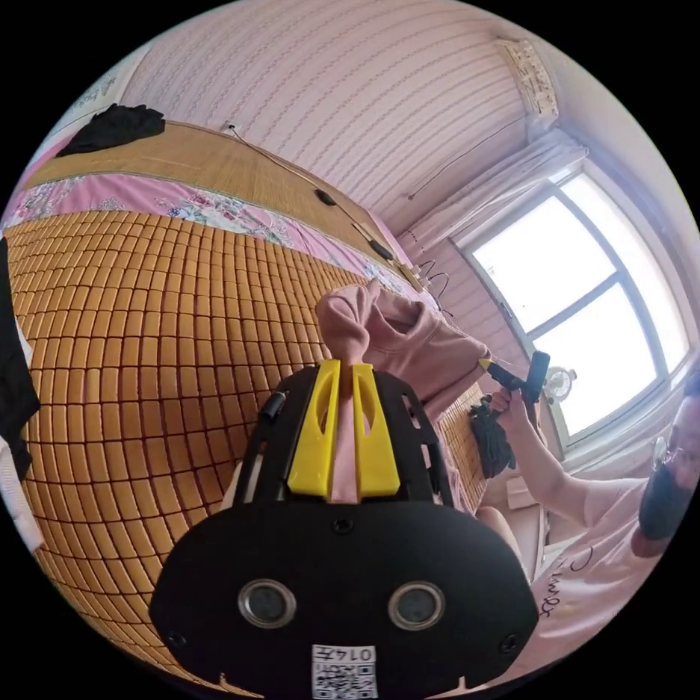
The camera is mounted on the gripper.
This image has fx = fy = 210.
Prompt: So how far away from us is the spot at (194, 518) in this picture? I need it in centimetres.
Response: approx. 12.9 centimetres

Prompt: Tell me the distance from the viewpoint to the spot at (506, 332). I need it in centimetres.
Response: approx. 137.9 centimetres

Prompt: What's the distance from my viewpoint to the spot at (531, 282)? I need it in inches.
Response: approx. 53.9 inches

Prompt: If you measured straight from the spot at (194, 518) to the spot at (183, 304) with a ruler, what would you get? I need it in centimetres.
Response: approx. 26.2 centimetres

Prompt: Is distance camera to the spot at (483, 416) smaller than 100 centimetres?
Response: yes

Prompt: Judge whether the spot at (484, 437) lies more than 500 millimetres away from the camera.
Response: yes

